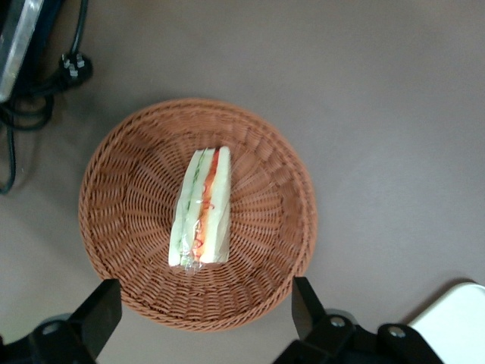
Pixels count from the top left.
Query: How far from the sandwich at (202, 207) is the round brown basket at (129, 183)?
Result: about 5.6 inches
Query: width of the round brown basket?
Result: about 11.5 inches
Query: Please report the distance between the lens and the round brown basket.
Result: about 15.7 inches
